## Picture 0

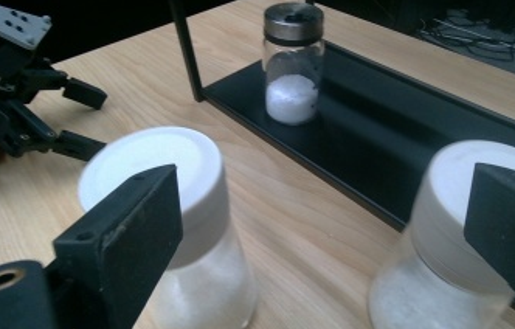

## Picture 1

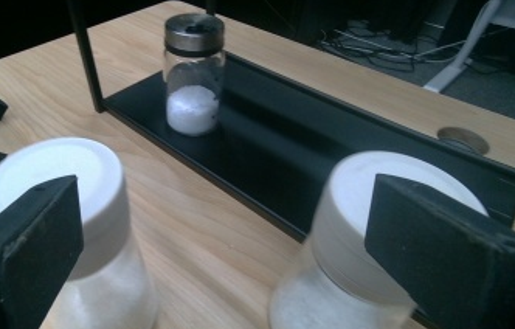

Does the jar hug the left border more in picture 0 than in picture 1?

no

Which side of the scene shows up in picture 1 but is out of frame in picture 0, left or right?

right

